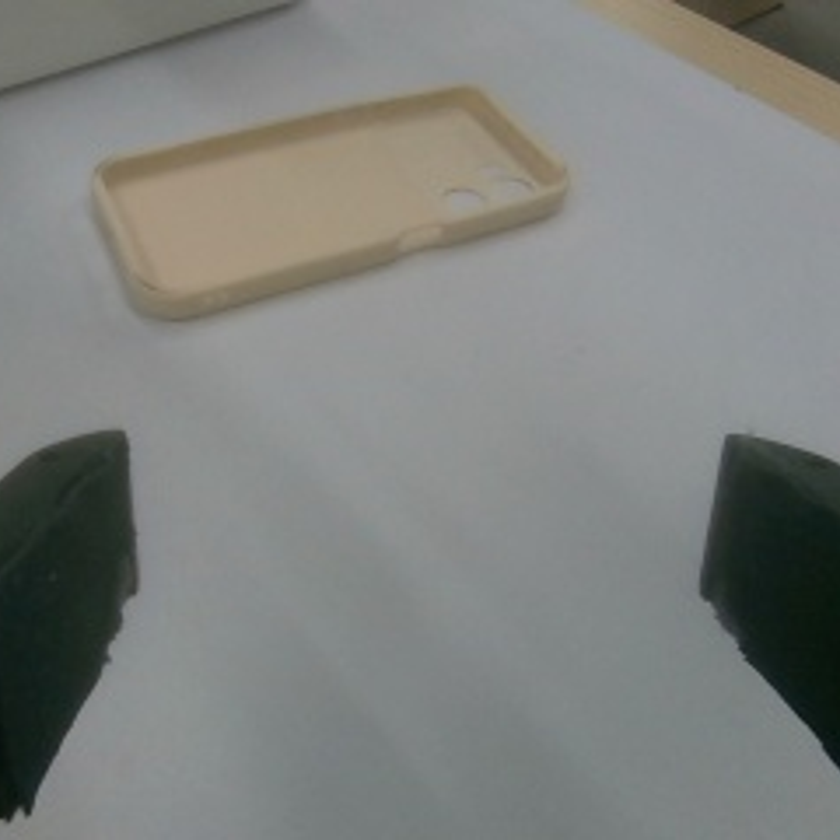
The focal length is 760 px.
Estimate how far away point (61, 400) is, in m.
0.224
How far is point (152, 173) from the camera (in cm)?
28.7
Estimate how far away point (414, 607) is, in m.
0.192
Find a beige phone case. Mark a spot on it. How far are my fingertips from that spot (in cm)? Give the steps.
Where the fingertips would meet: at (412, 464), depth ≈ 11.2 cm
Beige phone case: at (246, 215), depth ≈ 27.6 cm
Forward = object depth - fingertip depth = 27.6 - 11.2 = 16.4 cm
Right of the fingertips ≈ -4.7 cm
Down from the fingertips ≈ -8.1 cm
Total distance = √(forward² + right² + down²) = √(16.4² + (-4.7)² + (-8.1)²) = 18.9 cm
